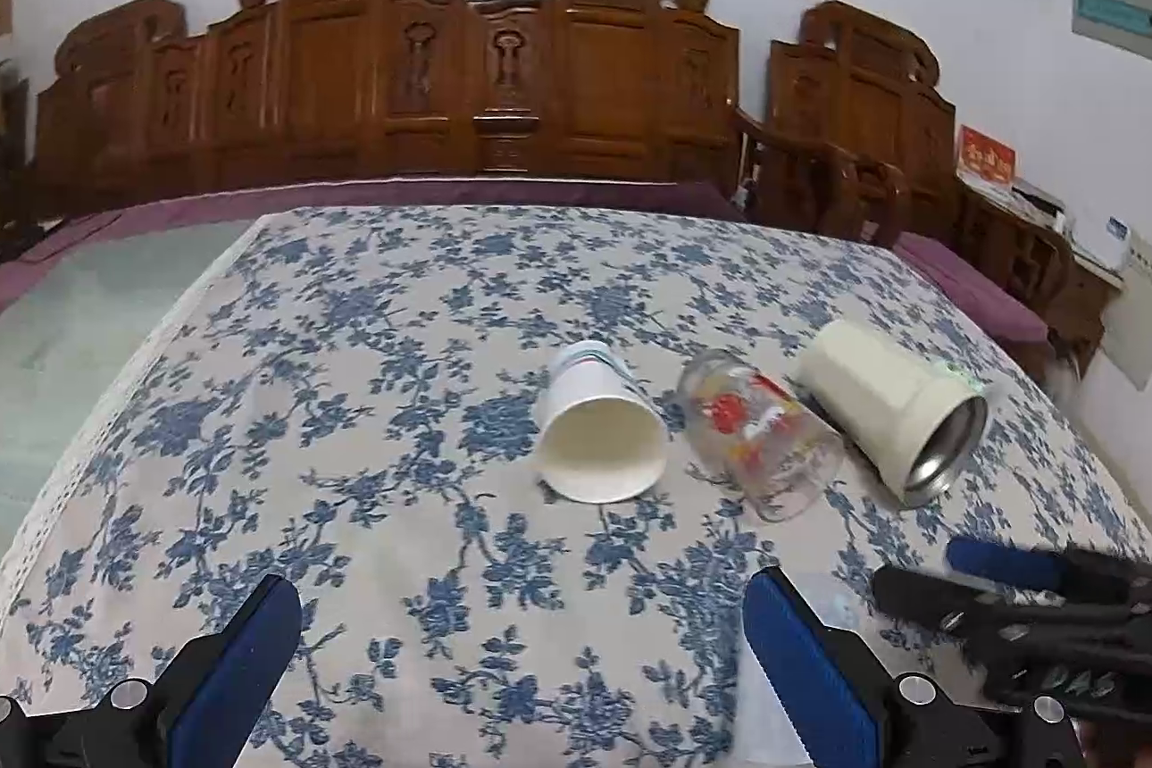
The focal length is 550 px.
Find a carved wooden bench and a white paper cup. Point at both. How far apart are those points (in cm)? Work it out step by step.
Carved wooden bench: at (390, 72), depth ~ 113.4 cm
White paper cup: at (594, 430), depth ~ 28.6 cm
Difference in the image plane ~ 94.1 cm
Depth difference = 113.4 - 28.6 = 84.8 cm
Straight-line distance = sqrt(difference in the image plane**2 + depth difference**2) = sqrt(94.1**2 + 84.8**2) = 126.7 cm
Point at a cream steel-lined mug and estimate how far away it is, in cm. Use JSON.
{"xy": [895, 407], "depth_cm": 28.9}
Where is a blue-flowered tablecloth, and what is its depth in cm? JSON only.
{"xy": [363, 440], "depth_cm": 33.6}
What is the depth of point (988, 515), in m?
0.299
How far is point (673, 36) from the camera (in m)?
1.106
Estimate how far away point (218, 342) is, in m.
0.420
